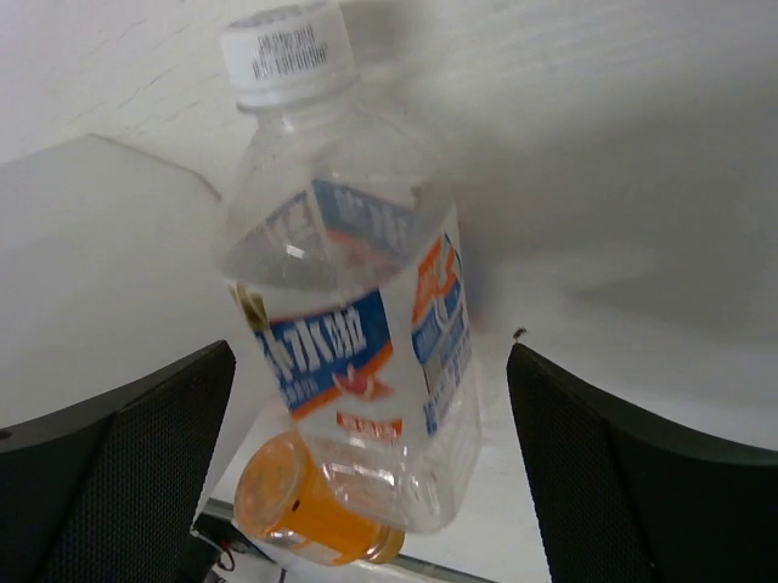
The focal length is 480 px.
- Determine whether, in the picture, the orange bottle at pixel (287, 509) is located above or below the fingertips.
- below
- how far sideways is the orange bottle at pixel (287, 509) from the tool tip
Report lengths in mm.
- 51 mm left
